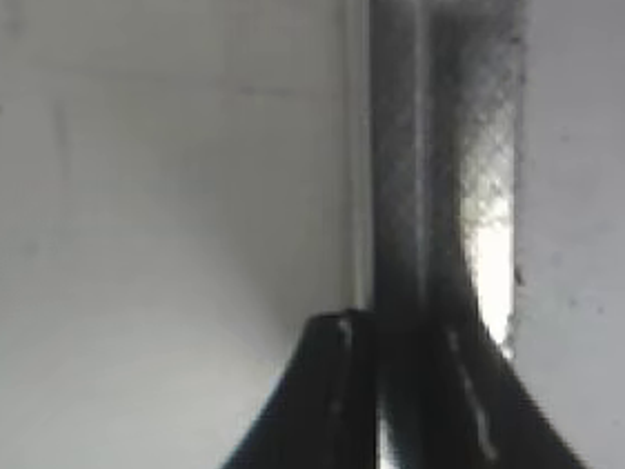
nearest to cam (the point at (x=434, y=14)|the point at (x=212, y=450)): The point at (x=434, y=14)
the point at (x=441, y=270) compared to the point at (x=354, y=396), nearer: The point at (x=354, y=396)
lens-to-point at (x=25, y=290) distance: 5.0 in
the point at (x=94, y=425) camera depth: 5.3 in
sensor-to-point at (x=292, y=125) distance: 4.7 in
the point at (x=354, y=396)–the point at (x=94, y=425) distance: 1.8 in
